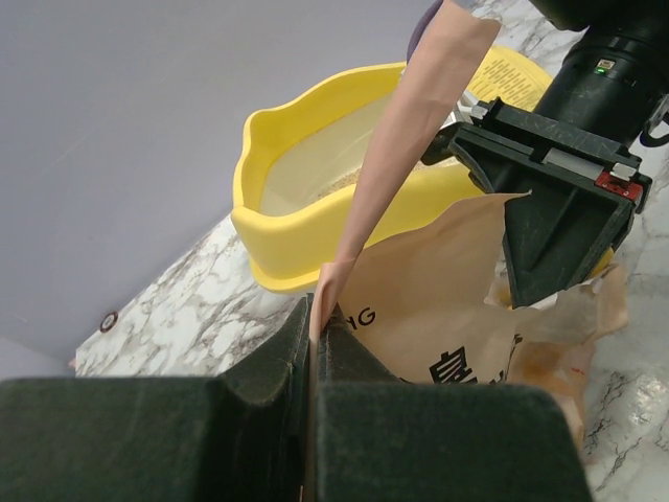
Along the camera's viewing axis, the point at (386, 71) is 0.51 m out.
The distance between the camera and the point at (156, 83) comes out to 0.59 m.
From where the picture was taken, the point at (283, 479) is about 0.07 m away.
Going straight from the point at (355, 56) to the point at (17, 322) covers 0.72 m.
